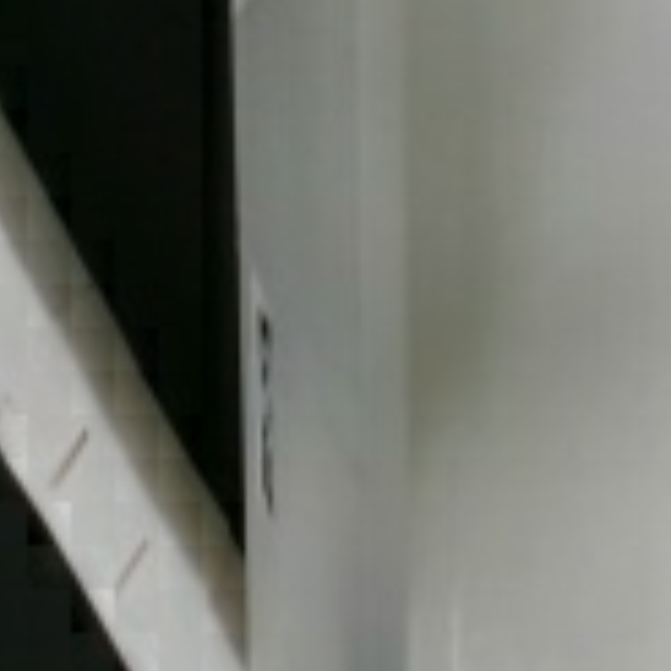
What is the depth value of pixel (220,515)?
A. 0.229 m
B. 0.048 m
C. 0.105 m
A
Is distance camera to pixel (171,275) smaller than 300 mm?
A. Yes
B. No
A
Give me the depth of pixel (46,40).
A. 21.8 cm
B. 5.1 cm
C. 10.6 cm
A
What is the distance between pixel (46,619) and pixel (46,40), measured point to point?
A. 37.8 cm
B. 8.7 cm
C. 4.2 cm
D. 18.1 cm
B
